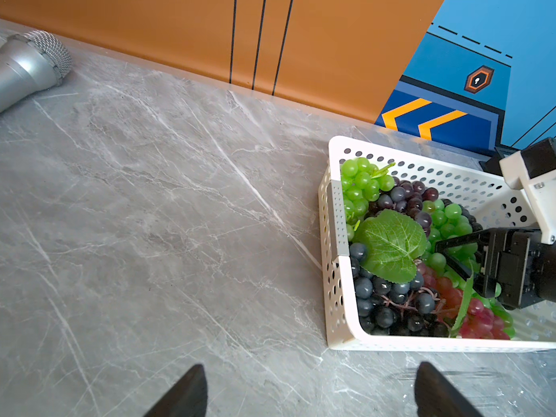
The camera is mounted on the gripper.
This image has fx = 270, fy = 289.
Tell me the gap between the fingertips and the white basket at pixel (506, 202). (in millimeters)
Estimated at 418 mm.
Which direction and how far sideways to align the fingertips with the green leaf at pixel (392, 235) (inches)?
3.2 in to the right, approximately.
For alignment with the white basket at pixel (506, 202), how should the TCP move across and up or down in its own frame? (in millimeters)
You'd move 283 mm to the right and 60 mm down.
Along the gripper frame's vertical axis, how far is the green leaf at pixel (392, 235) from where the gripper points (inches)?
The gripper's vertical error to the green leaf at pixel (392, 235), expressed in its own frame, is 1.8 in down.
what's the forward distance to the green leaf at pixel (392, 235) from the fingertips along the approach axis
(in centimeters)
18.0 cm or so.
